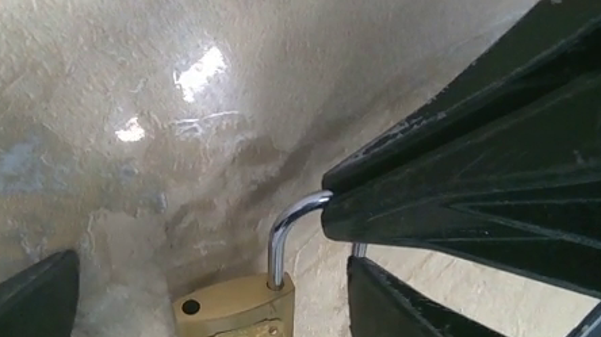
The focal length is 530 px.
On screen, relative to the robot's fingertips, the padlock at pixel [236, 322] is lower.
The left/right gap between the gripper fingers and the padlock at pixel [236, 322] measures 0.007 metres to the right.
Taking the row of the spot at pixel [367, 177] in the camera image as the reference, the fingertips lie below it.
